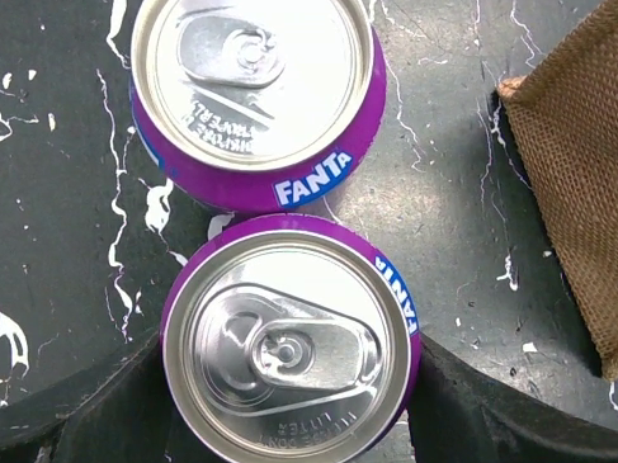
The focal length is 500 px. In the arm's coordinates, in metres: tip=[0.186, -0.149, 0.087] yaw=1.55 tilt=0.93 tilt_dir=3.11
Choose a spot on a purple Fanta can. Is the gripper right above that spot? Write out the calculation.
Purple Fanta can: at (292, 339)
Where the gripper would land: (289, 343)
Error right in the image ~ 0.000 m
Error up in the image ~ 0.004 m
Image right, in the arm's axes = (cos(yaw), sin(yaw)) = (cos(1.55), sin(1.55)) = (0.021, 1.000)
Image up, in the arm's axes = (-sin(yaw), cos(yaw)) = (-1.000, 0.021)
Move = error right * image right + error up * image up = 0.000 * (0.021, 1.000) + 0.004 * (-1.000, 0.021) = (-0.004, 0.000) m
Goal = tip + move = (0.186, -0.149) + (-0.004, 0.000) = (0.182, -0.149) m
Distance to move = sqrt((-0.004)**2 + 0.000**2) = 0.004 m
Lined up (within 0.02 m)? 0.004 < 0.02, so yes
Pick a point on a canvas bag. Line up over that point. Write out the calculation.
Canvas bag: at (611, 118)
Where the gripper would land: (289, 343)
Error right in the image ~ 0.107 m
Error up in the image ~ 0.075 m
Image right, in the arm's axes = (cos(yaw), sin(yaw)) = (cos(1.55), sin(1.55)) = (0.021, 1.000)
Image up, in the arm's axes = (-sin(yaw), cos(yaw)) = (-1.000, 0.021)
Move = error right * image right + error up * image up = 0.107 * (0.021, 1.000) + 0.075 * (-1.000, 0.021) = (-0.073, 0.109) m
Goal = tip + move = (0.186, -0.149) + (-0.073, 0.109) = (0.113, -0.040) m
Distance to move = sqrt((-0.073)**2 + 0.109**2) = 0.131 m
Lined up to begin with (within 0.02 m)? 0.131 >= 0.02, so no
